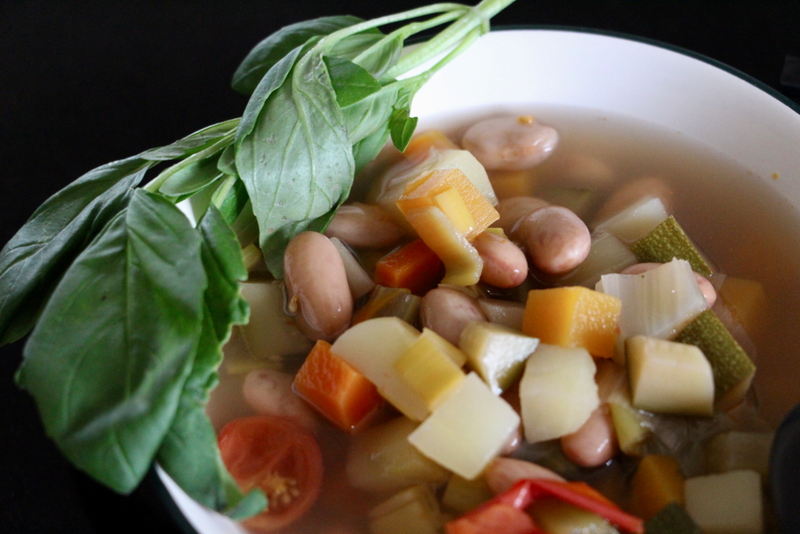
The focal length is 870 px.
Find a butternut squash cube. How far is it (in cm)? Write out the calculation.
Location: (573, 319)
Edge pixels: (525, 309), (618, 328)
Apparent span = √((618 − 525)² + (328 − 309)²) = 95 px
Actual span ≈ 1.4 cm
Depth = focal length × actual span / apparent span = 870 × 1.4 / 95 = 12.8 cm
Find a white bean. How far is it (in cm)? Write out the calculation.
Location: (317, 285)
Edge pixels: (304, 232), (330, 340)
Apparent span = √((330 − 304)² + (340 − 232)²) = 111 px
Actual span ≈ 1.8 cm
Depth = focal length × actual span / apparent span = 870 × 1.8 / 111 = 14.1 cm
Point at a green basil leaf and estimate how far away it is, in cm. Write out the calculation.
Location: (190, 414)
Edge pixels: (198, 501), (221, 215)
Apparent span = √((221 − 198)² + (501 − 215)²) = 287 px
Actual span ≈ 3.8 cm
Depth = focal length × actual span / apparent span = 870 × 3.8 / 287 = 11.5 cm
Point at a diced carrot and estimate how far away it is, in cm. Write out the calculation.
Location: (443, 199)
Edge pixels: (408, 184), (499, 217)
Apparent span = √((499 − 408)² + (217 − 184)²) = 97 px
Actual span ≈ 1.7 cm
Depth = focal length × actual span / apparent span = 870 × 1.7 / 97 = 15.2 cm
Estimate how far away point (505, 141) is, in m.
0.173
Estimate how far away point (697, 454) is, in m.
0.127
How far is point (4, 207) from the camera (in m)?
0.179
